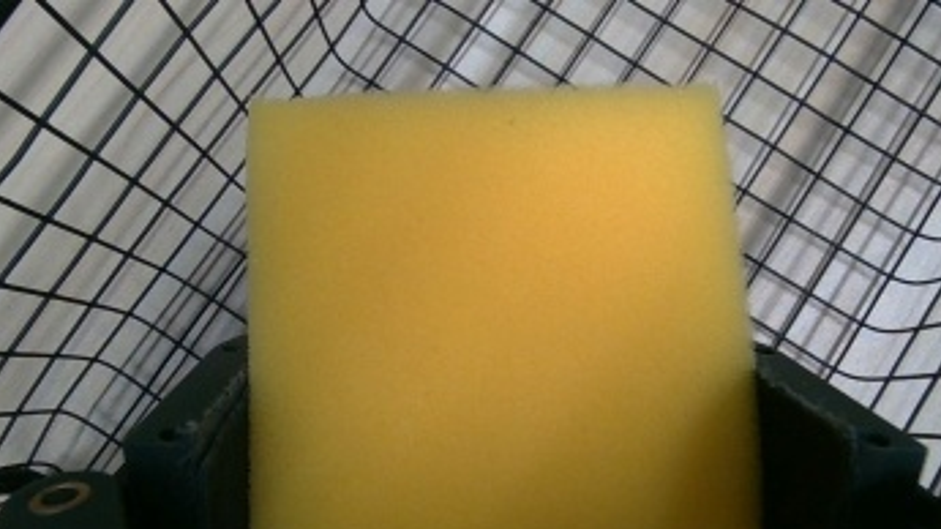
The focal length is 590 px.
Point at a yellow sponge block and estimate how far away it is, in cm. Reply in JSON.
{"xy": [505, 443], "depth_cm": 7.5}
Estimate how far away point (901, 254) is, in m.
0.137
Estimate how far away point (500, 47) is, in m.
0.145
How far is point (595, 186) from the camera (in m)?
0.078
